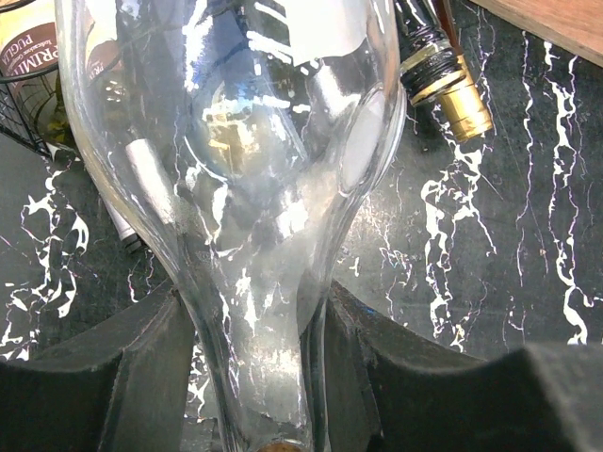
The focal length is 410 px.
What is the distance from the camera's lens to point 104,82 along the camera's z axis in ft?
0.324

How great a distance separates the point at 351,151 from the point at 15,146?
0.997ft

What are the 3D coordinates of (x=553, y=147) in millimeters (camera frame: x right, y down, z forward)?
(240, -75, 413)

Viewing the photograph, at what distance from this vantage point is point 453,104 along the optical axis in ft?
1.101

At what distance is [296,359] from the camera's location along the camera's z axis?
12.3cm

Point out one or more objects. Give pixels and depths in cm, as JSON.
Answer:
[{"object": "labelled bottle", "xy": [33, 42], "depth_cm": 22.8}]

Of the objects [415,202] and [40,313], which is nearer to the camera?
[40,313]

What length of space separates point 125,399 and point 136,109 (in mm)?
69

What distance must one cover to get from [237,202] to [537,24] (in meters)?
0.430

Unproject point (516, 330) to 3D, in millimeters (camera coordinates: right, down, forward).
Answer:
(194, 95, 387)

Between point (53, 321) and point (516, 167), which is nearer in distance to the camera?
point (53, 321)

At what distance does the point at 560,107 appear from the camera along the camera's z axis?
41.9 cm

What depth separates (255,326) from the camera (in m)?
0.119

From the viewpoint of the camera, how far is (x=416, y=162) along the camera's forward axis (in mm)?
377

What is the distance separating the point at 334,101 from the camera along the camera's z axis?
0.106m

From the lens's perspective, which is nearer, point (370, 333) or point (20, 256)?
point (370, 333)

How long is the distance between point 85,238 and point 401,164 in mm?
275

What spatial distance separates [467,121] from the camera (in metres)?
0.334
